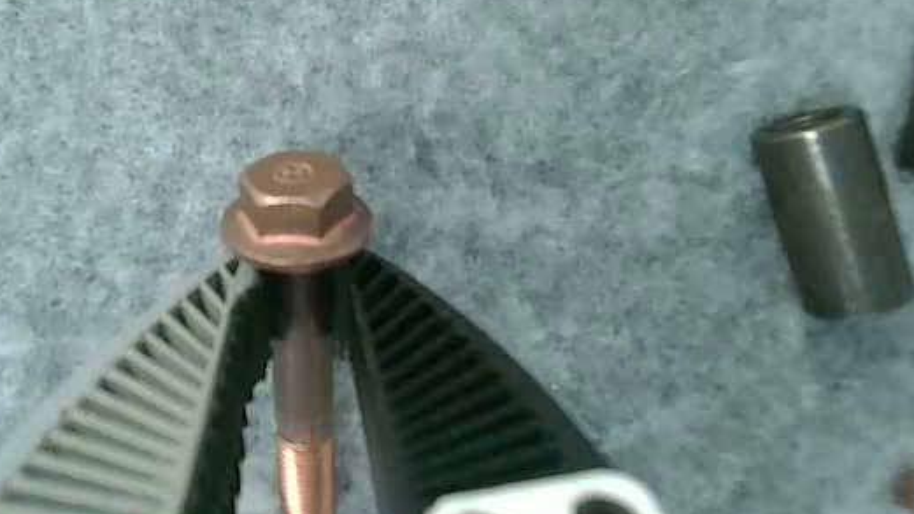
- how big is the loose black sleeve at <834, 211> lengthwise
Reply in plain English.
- close to 3.6 centimetres
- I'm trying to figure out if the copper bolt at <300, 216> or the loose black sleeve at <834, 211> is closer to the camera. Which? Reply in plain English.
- The copper bolt is nearer the lens.
